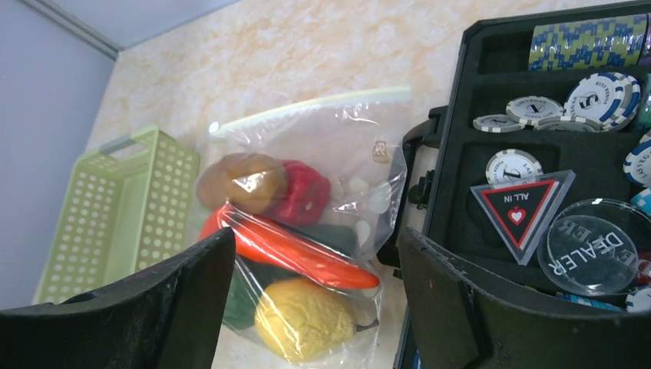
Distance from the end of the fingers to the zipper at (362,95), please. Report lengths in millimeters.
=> From the fingertips, the distance to the zipper at (362,95) comes to 190 millimeters.
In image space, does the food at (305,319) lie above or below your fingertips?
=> In the photo, the food at (305,319) is below the fingertips.
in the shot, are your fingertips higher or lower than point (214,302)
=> The fingertips are higher in the shot.
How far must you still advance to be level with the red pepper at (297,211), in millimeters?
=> Along where the gripper points, the separation between its tips and the red pepper at (297,211) is 104 millimeters.
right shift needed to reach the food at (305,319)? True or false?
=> false
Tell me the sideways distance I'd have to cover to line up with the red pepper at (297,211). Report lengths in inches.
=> To line the gripper up with the red pepper at (297,211), it needs to move 0.9 inches to the left.
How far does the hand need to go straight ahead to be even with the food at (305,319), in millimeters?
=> The axial distance from the jaws to the food at (305,319) is 8 millimeters.
